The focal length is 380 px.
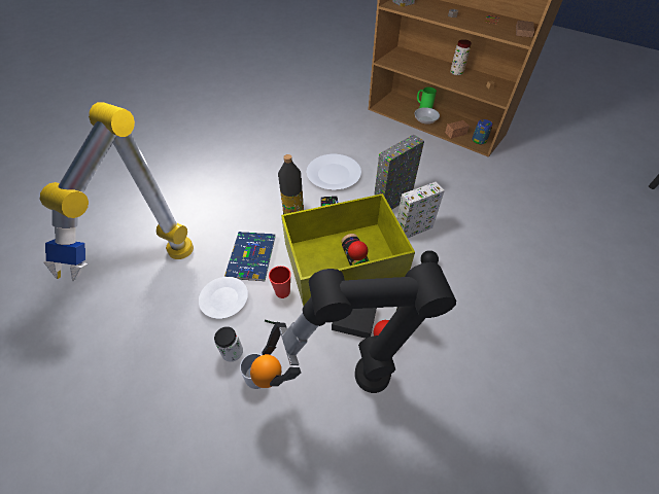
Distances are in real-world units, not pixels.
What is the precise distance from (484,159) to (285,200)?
103.5 centimetres

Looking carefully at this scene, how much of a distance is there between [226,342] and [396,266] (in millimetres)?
615

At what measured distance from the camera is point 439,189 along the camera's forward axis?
1420 mm

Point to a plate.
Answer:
(222, 297)

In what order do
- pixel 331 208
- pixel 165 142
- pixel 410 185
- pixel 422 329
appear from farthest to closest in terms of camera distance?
1. pixel 165 142
2. pixel 410 185
3. pixel 331 208
4. pixel 422 329

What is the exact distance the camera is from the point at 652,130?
2020 mm

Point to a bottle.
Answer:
[290, 186]

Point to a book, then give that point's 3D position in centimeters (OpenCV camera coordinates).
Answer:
[250, 256], at (-30.5, 3.8, 147.2)

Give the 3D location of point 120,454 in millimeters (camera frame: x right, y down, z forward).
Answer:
(-579, 576, 1056)

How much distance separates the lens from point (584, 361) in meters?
1.22

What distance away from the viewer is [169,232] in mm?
1381

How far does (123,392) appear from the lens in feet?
3.81

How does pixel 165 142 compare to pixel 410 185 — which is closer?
pixel 410 185

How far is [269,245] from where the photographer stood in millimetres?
1507

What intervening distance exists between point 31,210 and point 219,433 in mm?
1326

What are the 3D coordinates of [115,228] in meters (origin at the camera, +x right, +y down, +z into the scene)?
(-0.890, -0.075, 1.582)

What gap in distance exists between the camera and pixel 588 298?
1.37 m

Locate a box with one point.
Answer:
(399, 169)

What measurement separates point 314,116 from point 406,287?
1540 millimetres

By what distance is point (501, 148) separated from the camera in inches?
75.63

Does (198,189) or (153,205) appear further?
(198,189)
